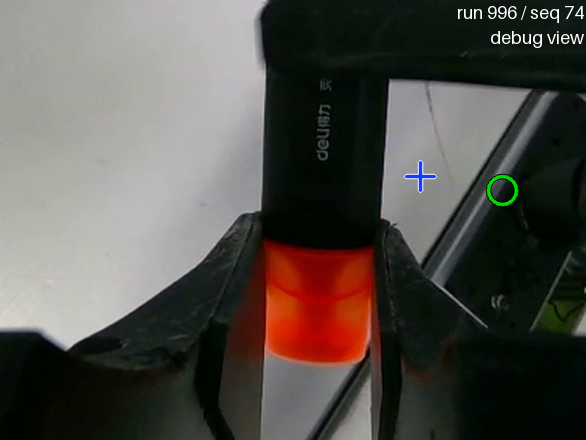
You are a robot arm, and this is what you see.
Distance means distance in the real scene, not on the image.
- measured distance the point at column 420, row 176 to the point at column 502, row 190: 7 cm
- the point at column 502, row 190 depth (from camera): 43 cm
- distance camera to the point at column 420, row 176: 42 cm
